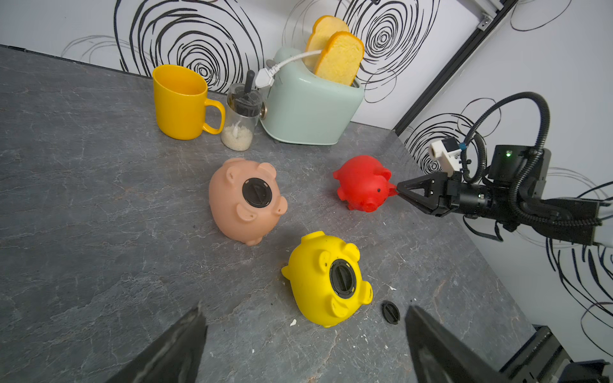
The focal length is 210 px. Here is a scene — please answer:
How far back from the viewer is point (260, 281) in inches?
12.91

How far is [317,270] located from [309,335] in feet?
0.376

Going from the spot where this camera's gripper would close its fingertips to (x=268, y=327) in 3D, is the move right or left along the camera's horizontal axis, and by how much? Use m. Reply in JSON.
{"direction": "left", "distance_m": 0.050}

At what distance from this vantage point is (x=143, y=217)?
311 millimetres

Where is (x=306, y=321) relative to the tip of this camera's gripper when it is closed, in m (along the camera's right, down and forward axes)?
(0.003, 0.130, 0.229)

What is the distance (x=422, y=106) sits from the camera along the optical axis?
832 millimetres

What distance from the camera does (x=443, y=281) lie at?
500 mm

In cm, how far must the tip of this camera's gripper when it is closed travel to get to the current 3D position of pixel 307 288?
18.8

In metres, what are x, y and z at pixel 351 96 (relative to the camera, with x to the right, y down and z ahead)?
(0.109, -0.208, 0.491)

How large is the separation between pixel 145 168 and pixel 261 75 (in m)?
0.257

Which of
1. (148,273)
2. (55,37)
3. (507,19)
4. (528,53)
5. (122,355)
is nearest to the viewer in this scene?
(122,355)

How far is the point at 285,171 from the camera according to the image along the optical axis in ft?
1.600

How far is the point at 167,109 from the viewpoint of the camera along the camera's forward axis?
1.183 ft

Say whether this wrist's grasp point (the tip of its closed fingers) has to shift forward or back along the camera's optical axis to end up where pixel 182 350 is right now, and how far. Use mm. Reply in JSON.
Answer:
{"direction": "back", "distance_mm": 18}

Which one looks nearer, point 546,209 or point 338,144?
point 546,209

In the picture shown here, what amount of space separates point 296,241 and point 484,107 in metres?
0.733

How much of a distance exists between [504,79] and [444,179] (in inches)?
19.68

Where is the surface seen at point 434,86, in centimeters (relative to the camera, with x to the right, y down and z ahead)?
(47.7, -36.8, 78.6)

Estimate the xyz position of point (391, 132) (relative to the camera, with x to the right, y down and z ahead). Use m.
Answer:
(0.353, -0.232, 0.869)

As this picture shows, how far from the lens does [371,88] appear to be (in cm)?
73.7

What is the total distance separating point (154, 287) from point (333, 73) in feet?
1.554

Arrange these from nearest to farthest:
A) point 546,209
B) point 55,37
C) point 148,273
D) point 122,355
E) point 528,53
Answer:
point 122,355, point 148,273, point 546,209, point 55,37, point 528,53

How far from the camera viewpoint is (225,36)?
0.506m

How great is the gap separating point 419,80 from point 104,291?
0.963 m

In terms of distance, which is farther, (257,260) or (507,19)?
(507,19)

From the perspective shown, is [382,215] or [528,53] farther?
[528,53]

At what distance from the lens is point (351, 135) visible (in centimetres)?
71.2
